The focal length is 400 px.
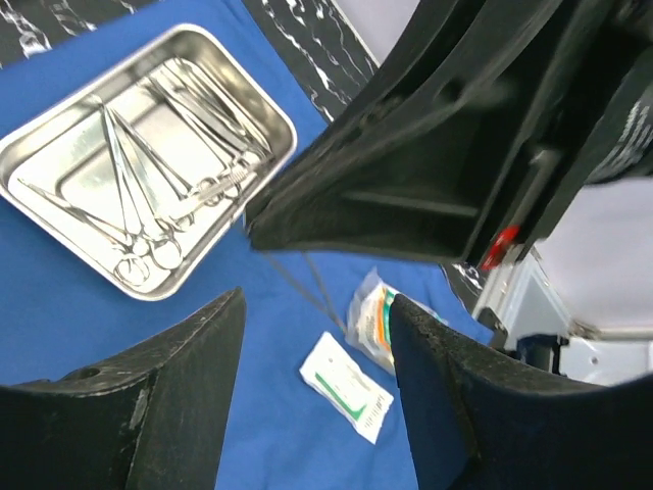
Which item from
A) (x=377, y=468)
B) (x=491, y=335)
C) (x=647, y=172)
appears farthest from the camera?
(x=491, y=335)

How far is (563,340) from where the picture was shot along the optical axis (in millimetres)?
466

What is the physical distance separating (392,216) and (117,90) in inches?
12.97

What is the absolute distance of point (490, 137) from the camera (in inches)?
5.07

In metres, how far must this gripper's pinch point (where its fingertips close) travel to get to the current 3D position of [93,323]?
0.253

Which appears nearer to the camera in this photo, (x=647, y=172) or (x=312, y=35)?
(x=647, y=172)

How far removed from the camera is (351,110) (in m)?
0.141

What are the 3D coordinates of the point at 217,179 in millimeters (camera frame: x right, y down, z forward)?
(-103, -70, 409)

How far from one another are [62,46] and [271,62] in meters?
0.214

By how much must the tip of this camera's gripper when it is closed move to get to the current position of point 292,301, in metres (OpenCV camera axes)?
(-0.027, 0.038, 0.277)

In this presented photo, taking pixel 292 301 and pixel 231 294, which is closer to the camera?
pixel 231 294

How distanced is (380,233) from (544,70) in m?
0.072

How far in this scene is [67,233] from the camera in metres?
0.323

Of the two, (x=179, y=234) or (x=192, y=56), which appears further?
(x=192, y=56)

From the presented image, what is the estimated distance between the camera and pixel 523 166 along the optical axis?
12.6 cm

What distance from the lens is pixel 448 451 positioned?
0.076 metres

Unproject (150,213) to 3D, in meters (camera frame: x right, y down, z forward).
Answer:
(-0.154, -0.031, 0.364)

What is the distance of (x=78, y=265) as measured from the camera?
32.3cm

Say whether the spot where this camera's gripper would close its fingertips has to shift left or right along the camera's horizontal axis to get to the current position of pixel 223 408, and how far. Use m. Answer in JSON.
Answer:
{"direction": "left", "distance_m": 0.026}

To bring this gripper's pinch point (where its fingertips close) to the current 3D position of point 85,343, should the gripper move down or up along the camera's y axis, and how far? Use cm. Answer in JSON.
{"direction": "down", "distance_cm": 5.7}

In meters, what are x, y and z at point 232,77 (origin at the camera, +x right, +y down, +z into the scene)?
(-0.091, -0.178, 0.416)

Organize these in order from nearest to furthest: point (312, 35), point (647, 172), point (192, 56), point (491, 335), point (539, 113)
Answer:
point (539, 113) → point (647, 172) → point (192, 56) → point (312, 35) → point (491, 335)

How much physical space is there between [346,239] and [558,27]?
3.47 inches

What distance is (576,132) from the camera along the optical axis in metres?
0.121

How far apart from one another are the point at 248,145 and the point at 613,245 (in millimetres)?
618

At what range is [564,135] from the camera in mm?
124

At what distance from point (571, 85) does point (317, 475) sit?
1.342 feet
